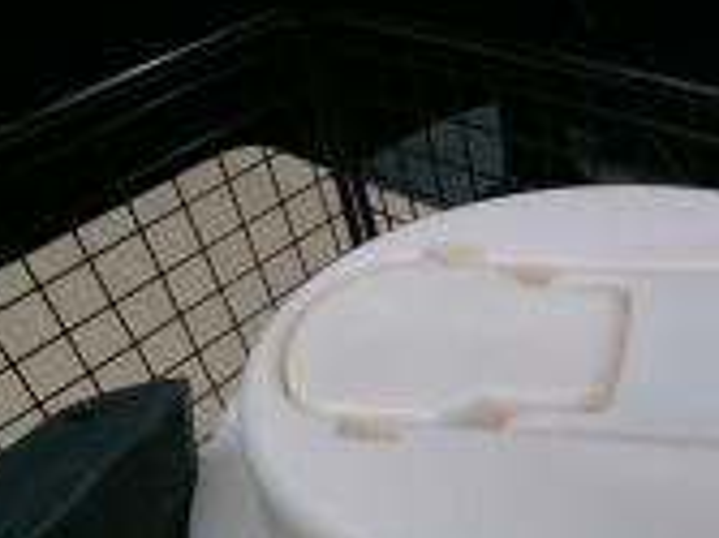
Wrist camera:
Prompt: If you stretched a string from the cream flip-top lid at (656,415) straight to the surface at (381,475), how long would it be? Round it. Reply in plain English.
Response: Roughly 2 cm.

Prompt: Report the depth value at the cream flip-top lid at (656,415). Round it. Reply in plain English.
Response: Maybe 7 cm.

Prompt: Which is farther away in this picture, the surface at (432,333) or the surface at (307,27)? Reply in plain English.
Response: The farther one is the surface at (307,27).

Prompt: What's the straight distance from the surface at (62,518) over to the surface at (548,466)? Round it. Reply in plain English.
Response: Looks like 4 cm.

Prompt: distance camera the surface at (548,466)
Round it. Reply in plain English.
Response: Depth: 6 cm.

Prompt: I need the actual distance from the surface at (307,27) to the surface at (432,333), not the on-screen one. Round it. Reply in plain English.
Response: approx 17 cm

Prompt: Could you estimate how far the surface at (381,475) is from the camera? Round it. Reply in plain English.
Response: 7 cm or so.

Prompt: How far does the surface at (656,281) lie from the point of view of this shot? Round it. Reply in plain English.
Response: About 8 cm from the camera.

